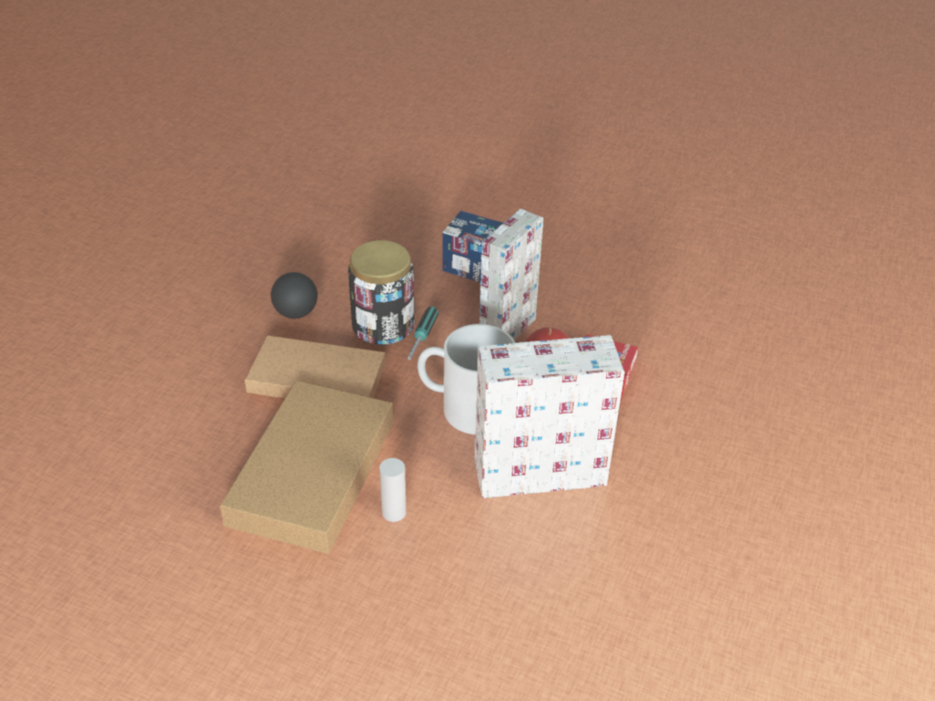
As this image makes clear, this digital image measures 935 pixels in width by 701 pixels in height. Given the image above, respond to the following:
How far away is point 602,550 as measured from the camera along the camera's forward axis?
129.1cm

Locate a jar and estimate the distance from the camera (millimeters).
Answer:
(381, 292), 1480 millimeters

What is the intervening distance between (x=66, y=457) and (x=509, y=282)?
60.9 cm

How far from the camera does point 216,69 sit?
212.6 centimetres

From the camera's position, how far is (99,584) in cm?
124.4

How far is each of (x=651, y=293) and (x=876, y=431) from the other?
0.381 m

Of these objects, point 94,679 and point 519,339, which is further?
point 519,339

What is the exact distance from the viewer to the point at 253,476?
1.314 meters

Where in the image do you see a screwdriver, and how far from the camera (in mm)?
[424,327], 1552 mm

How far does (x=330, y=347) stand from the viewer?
150.9cm

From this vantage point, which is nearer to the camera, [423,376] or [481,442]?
[481,442]

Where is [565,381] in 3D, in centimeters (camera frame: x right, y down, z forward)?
(10.9, 3.4, 123.1)

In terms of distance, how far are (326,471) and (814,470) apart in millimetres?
609

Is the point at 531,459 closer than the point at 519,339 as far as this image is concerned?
Yes

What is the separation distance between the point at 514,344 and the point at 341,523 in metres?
0.295

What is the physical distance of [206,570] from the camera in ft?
4.134

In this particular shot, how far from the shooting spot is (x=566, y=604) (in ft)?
4.051

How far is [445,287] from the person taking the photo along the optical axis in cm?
164.8

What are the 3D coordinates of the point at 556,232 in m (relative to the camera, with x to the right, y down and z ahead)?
(0.141, -0.188, 1.755)
